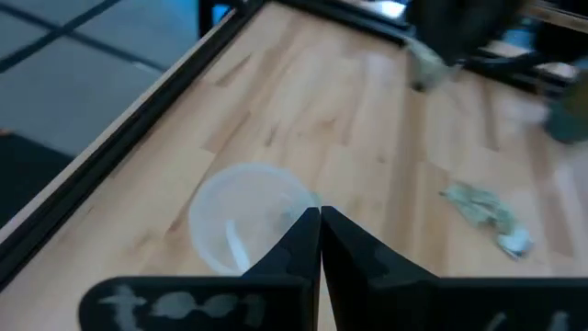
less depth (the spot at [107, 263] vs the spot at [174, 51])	The spot at [107, 263]
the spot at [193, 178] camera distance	35 centimeters
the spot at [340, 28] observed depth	62 centimeters
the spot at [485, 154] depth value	47 centimeters
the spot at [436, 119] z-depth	50 centimeters
